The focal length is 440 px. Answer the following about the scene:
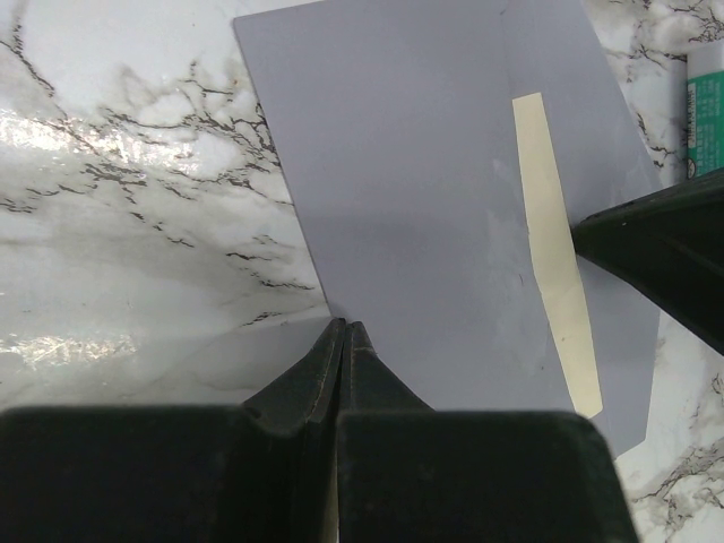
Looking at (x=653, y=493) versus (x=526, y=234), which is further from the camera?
(x=653, y=493)

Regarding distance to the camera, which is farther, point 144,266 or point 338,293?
point 338,293

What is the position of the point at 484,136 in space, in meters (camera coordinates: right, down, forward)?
(0.045, -0.053, 0.165)

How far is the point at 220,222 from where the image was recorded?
13.4 centimetres

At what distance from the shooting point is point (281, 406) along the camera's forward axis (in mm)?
79

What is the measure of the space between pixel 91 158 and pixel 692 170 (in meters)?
0.24

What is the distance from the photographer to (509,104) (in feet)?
0.55

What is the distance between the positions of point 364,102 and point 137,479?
0.450 feet

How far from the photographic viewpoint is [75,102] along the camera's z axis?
11.7 cm

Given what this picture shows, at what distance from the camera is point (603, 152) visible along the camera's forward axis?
188 mm

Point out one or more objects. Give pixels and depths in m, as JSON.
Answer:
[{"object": "envelope", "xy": [430, 215], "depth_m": 0.161}, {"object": "letter", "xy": [554, 283], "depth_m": 0.186}]

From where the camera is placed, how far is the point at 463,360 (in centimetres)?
17.5

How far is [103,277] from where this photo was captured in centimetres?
12.5

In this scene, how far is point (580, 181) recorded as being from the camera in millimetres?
185

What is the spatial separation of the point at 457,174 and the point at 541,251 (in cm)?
5.1

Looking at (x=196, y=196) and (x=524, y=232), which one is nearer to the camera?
(x=196, y=196)

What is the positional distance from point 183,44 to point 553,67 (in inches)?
5.34

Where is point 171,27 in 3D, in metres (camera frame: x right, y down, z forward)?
(-0.054, -0.070, 0.123)
